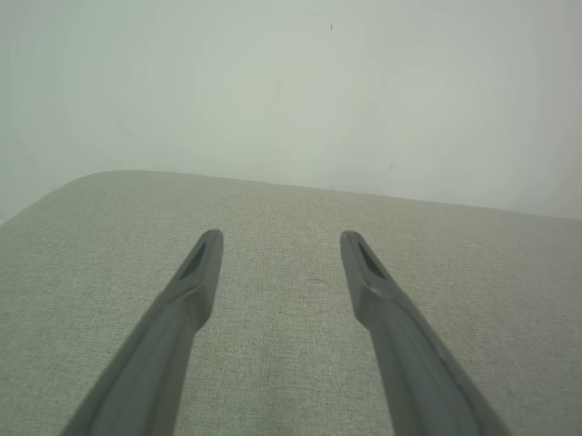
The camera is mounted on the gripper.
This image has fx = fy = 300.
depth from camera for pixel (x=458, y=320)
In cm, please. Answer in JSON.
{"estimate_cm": 25.7}
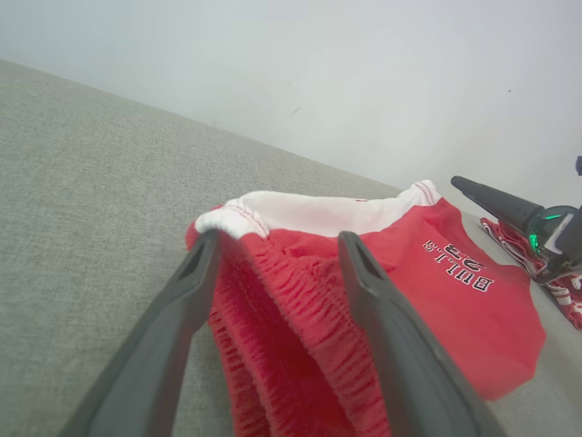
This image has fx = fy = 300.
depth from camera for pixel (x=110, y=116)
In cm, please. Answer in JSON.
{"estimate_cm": 21.6}
